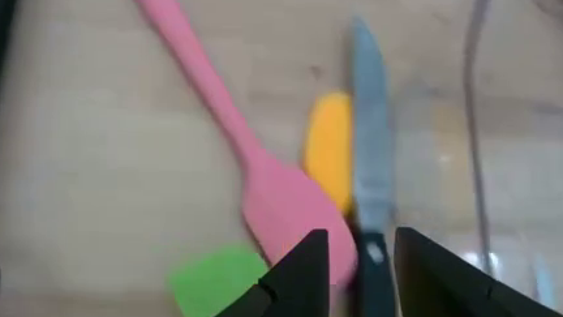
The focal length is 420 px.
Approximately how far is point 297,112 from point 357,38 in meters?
0.065

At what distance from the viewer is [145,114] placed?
21.7 centimetres

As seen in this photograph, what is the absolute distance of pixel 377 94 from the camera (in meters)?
0.238

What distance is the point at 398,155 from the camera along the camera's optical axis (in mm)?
229

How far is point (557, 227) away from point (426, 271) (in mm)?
204

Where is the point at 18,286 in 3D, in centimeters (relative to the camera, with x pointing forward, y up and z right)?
(18.1, -5.3, -10.8)

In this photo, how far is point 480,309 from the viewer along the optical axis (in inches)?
2.40

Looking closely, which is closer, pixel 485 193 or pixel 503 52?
pixel 485 193

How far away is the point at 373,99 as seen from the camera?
0.776ft

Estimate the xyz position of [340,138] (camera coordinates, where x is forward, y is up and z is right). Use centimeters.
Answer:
(22.4, 1.0, 3.2)

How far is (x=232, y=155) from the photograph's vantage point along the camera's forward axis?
0.707 feet

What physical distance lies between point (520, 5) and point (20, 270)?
0.334m

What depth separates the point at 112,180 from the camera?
20.3 cm

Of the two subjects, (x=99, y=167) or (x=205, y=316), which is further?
(x=99, y=167)

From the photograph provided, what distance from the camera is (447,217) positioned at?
22.2cm

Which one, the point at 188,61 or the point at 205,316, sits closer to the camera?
the point at 205,316

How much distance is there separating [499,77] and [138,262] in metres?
0.237
